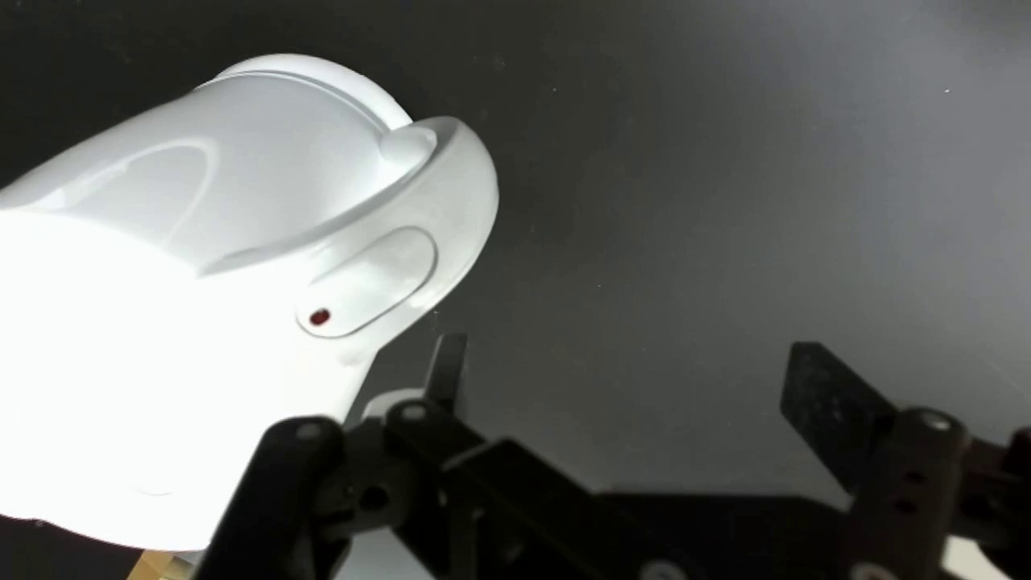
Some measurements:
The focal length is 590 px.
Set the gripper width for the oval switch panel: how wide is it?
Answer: 0.017 m
